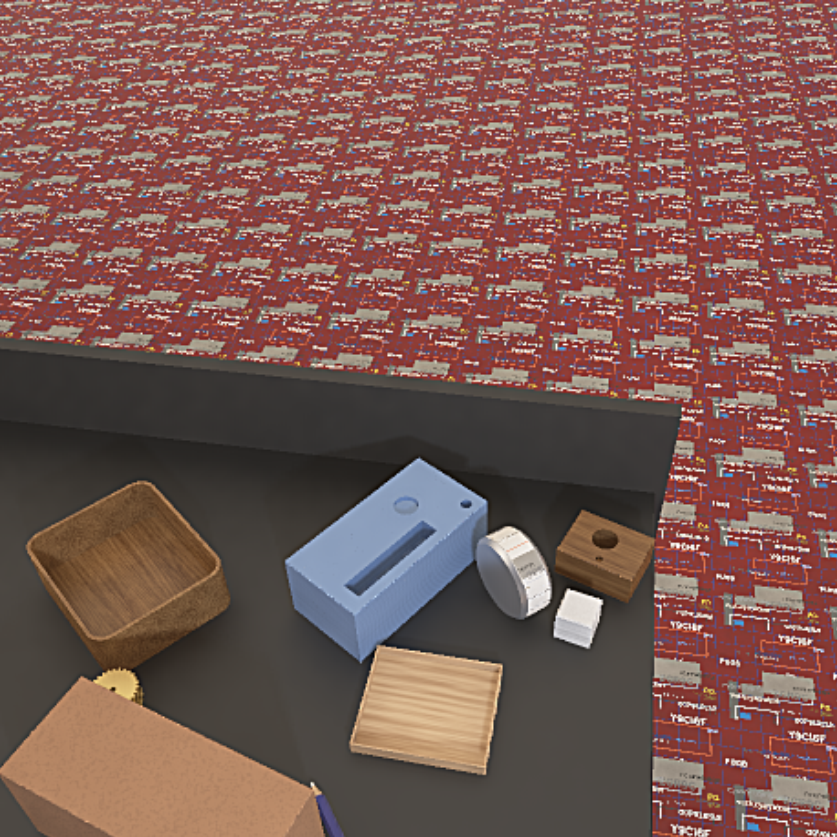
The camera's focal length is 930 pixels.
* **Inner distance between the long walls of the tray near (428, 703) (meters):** 0.098m
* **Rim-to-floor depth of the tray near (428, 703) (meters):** 0.011m
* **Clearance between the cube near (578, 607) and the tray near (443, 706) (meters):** 0.063m
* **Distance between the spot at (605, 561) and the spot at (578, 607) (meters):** 0.063m
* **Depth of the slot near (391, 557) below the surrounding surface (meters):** 0.025m
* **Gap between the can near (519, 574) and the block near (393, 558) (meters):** 0.016m
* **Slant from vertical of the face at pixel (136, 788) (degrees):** 90°
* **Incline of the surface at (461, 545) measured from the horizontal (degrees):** 90°
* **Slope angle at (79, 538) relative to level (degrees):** 90°
